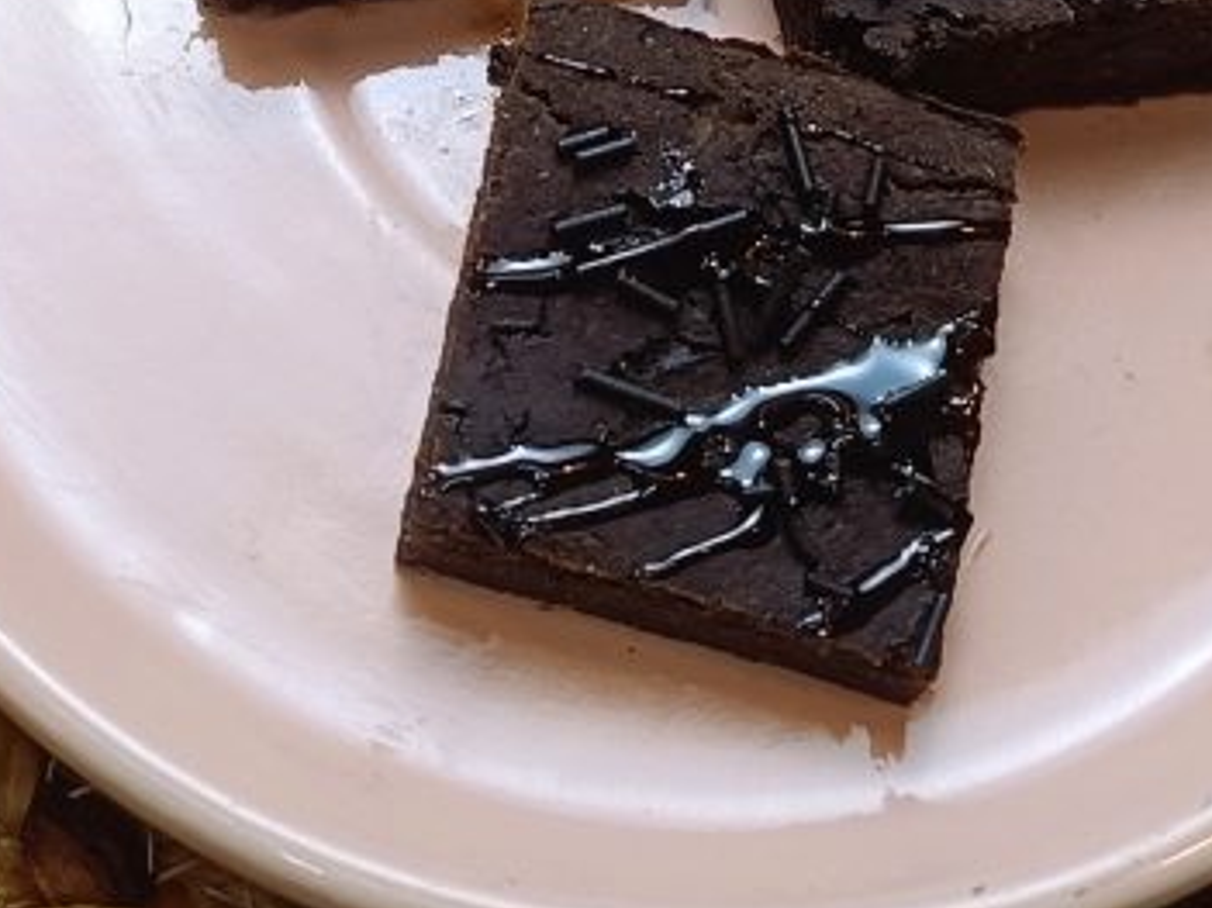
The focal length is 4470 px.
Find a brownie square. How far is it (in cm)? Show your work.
Location: (719, 350)
Opposite edges: (647, 18), (775, 661)
Size in the image = sqrt((775 - 647)**2 + (661 - 18)**2) = 656 px
True size ~ 5.6 cm
Distance from the camera = focal length * true size / size in the image = 4470 * 5.6 / 656 = 38.2 cm
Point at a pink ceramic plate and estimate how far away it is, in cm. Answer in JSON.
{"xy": [298, 191], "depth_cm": 40.0}
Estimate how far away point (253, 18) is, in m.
0.407
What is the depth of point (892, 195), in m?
0.388
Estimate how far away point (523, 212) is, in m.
0.385
